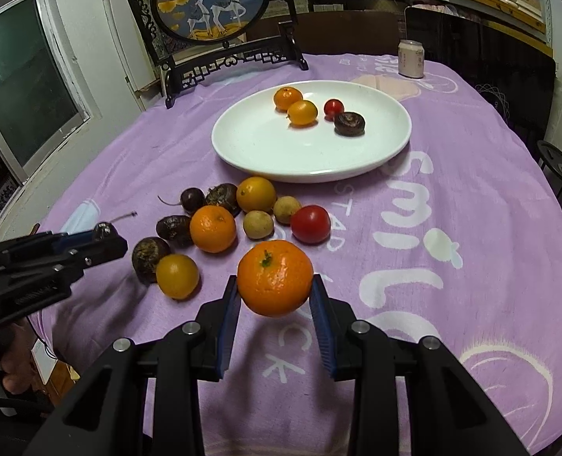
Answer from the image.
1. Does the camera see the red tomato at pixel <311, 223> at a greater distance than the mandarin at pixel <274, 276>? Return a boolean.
True
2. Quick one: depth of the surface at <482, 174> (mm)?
207
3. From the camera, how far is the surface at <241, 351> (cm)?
15.2
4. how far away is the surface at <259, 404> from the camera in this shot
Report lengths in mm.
124
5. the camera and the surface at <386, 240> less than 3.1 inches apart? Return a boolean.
False
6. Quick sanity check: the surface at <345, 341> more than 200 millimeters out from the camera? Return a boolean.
False
